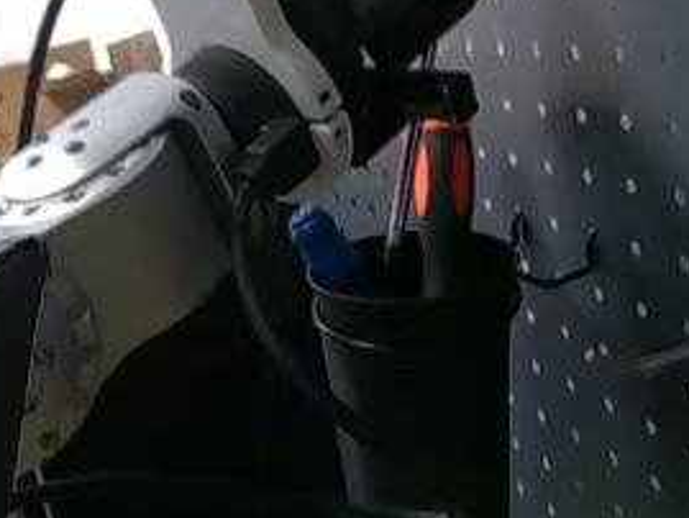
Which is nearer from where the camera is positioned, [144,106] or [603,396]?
[144,106]

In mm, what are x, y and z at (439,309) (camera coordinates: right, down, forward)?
(32, 17, 354)

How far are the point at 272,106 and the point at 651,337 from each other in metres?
0.17

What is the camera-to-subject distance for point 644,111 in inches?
13.82

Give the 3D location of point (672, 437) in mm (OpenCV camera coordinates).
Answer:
(121, 66, 388)

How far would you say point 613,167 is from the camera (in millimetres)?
374

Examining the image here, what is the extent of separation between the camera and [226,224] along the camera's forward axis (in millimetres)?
308

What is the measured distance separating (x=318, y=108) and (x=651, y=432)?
18.6cm

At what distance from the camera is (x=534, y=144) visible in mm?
412

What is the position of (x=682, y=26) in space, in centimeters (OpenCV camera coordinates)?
(10.8, -7.5, 32.5)

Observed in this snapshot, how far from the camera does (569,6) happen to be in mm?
368

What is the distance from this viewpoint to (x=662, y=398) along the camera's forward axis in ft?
1.27

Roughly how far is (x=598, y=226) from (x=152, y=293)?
18.4 cm

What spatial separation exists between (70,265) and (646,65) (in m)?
0.20

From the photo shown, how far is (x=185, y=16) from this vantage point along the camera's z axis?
0.31m

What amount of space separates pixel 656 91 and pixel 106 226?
191mm

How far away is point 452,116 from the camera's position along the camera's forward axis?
0.38m

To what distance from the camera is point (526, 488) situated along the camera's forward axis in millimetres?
506

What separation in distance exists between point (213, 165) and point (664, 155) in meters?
0.16

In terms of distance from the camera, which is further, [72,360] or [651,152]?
[651,152]
